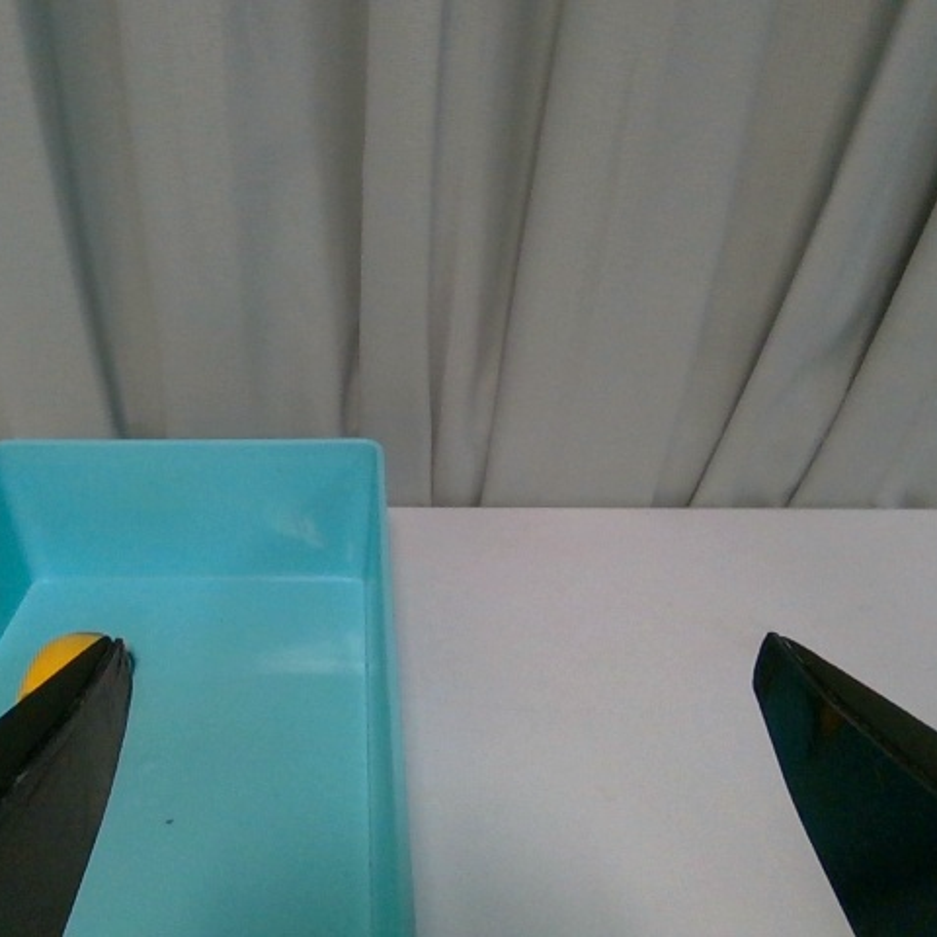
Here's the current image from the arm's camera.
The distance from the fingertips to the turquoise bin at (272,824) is 29.0 cm.
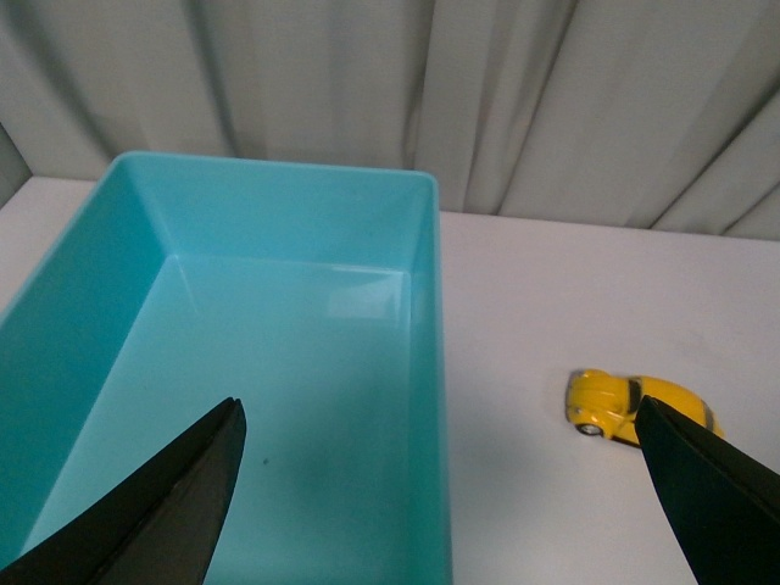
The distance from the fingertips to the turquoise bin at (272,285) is 33.3 cm.
